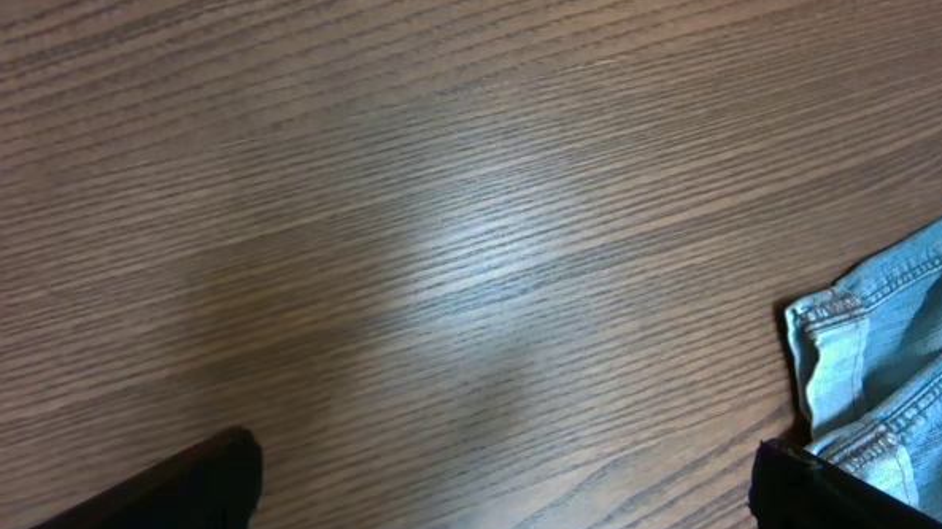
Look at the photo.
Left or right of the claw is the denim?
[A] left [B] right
[B]
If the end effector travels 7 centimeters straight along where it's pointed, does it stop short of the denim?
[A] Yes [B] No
[A]
